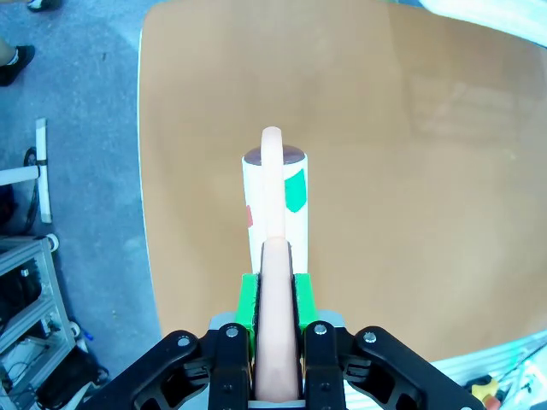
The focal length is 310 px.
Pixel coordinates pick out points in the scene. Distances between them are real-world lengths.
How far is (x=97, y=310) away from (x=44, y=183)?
2.169 feet

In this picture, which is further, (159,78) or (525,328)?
(525,328)

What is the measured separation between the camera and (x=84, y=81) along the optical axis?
1.088 m

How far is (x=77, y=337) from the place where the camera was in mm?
1307

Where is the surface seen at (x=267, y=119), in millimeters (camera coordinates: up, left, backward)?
(117, 7, -389)

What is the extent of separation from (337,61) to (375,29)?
7.9 cm

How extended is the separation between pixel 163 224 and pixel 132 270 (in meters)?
0.983

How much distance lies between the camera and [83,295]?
50.16 inches

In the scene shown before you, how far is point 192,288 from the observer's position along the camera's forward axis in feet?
1.424

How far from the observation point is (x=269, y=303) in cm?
12.1

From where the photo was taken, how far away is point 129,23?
1045 mm

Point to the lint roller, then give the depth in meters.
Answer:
(274, 200), 0.148 meters

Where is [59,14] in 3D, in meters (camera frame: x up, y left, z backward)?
(0.938, 1.028, -1.011)

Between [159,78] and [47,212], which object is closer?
[159,78]

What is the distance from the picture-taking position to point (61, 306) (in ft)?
4.023

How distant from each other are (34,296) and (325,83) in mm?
1582

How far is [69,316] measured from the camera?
1.298 meters

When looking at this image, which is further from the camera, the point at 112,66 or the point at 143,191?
the point at 112,66
